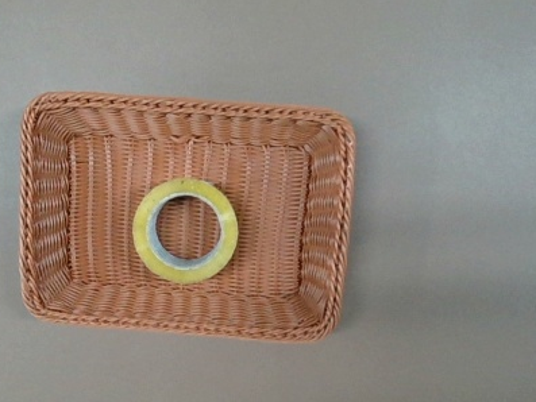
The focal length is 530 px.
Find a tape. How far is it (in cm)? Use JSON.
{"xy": [185, 231], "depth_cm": 60.7}
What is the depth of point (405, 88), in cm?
57.7
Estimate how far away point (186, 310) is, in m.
0.59
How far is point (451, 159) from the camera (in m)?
0.59
